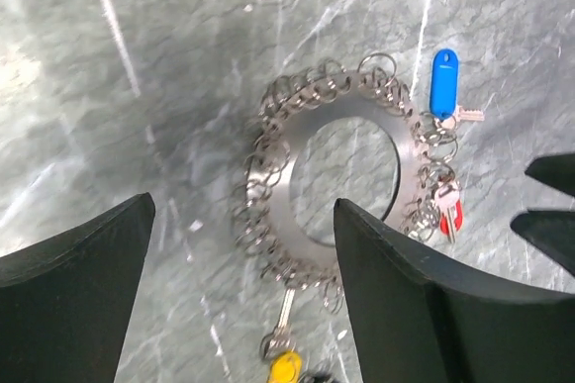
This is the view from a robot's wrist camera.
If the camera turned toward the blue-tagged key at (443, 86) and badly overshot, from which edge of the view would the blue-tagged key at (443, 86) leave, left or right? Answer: left
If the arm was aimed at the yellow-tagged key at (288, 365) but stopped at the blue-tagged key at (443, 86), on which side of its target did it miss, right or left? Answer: right
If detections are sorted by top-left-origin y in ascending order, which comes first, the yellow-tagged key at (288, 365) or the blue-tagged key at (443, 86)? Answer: the blue-tagged key
